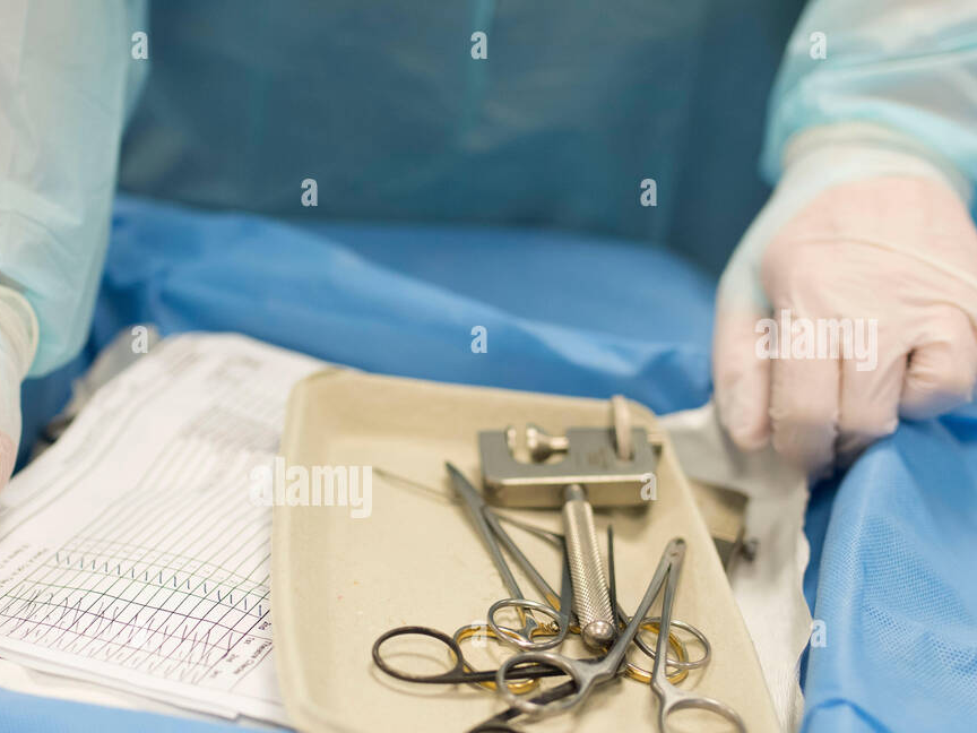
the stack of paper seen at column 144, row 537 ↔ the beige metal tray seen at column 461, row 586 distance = 11.5 cm
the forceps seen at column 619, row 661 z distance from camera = 44.0 cm
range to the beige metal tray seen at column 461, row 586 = 49.0 cm
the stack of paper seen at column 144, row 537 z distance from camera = 51.0 cm
